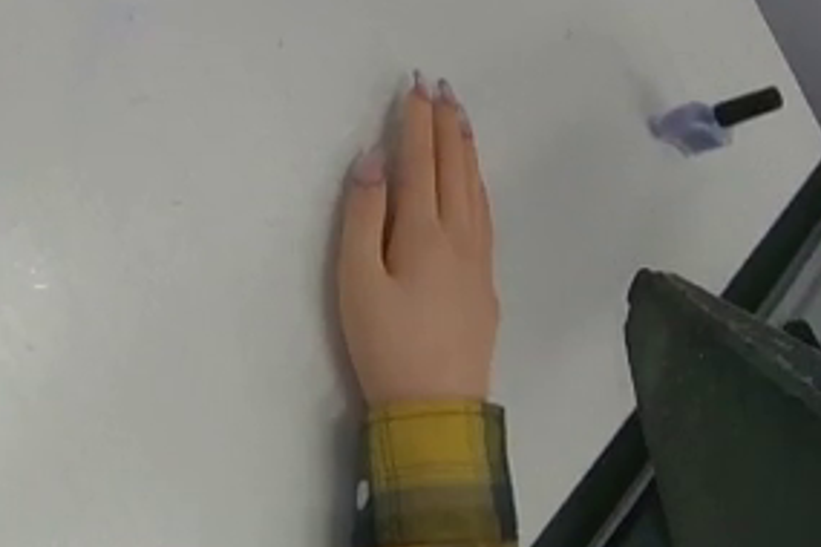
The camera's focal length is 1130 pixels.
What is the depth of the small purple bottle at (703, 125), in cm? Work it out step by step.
Actual size ≈ 7.0 cm
Opposite edges: (658, 137), (778, 107)
Size in the image = sqrt((778 - 658)^2 + (137 - 107)^2) = 124 px
Distance = focal length * actual size / size in the image = 1130 * 7.0 / 124 = 63.8 cm
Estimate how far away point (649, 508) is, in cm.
57.8
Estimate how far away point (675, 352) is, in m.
0.128
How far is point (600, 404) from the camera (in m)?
0.578
